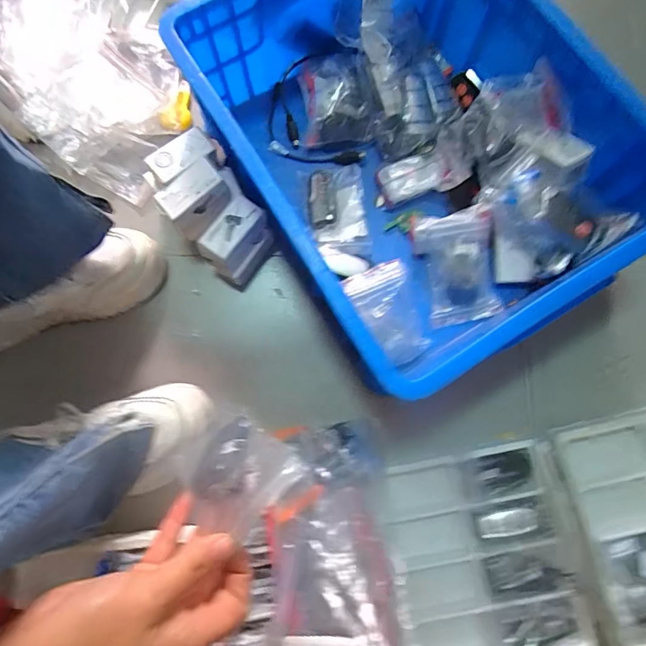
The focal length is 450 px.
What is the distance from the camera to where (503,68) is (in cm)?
49.4

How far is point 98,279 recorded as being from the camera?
0.47m

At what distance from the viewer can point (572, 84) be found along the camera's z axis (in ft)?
1.38

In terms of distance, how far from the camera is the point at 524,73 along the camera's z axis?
46.0 cm

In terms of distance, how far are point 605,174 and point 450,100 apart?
20.8cm

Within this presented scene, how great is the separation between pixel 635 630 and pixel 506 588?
104 mm

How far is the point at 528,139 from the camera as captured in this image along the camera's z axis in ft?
1.52

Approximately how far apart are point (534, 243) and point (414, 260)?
12.6 cm

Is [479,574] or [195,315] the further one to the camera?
[195,315]

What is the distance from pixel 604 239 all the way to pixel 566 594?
0.34 m

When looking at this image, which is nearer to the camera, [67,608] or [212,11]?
[67,608]

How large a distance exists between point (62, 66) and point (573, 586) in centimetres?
79.0

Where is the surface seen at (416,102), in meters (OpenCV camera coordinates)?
(0.112, -0.266, 0.528)

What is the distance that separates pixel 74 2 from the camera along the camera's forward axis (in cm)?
55.4

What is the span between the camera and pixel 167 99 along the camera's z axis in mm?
550

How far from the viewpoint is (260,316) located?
54.2 cm

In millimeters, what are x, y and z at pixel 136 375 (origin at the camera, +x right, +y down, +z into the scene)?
(-212, 57, 515)

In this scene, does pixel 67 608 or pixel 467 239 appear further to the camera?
pixel 467 239

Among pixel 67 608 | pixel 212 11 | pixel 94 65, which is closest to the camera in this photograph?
pixel 67 608

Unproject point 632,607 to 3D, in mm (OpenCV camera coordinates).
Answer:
(268, 244, 425)

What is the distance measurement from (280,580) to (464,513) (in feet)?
0.64

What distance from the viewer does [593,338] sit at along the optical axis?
51.9 cm

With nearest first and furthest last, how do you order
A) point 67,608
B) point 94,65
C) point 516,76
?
point 67,608 < point 516,76 < point 94,65
